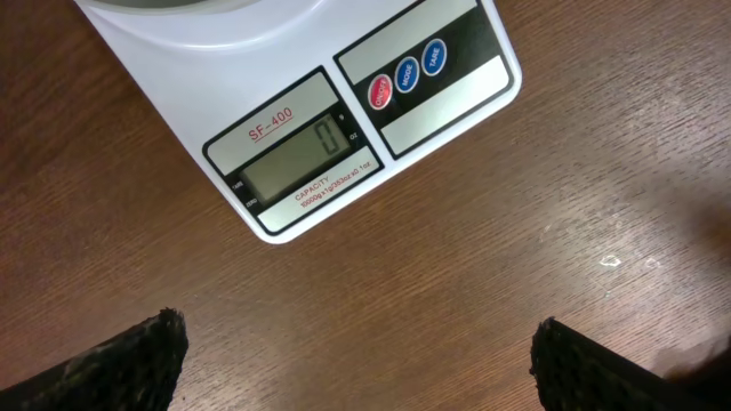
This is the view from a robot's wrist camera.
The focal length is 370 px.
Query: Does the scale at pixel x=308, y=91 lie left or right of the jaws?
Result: It's left for the scale at pixel x=308, y=91.
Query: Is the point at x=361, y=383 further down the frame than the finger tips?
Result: Yes.
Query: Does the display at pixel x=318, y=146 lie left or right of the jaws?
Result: It's left for the display at pixel x=318, y=146.
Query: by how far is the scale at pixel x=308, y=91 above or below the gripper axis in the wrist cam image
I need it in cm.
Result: Looks like 4.5 centimeters up.
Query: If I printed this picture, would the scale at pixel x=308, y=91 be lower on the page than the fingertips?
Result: No.
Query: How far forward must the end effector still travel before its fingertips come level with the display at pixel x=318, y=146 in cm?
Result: 10.0 centimeters along the approach axis.
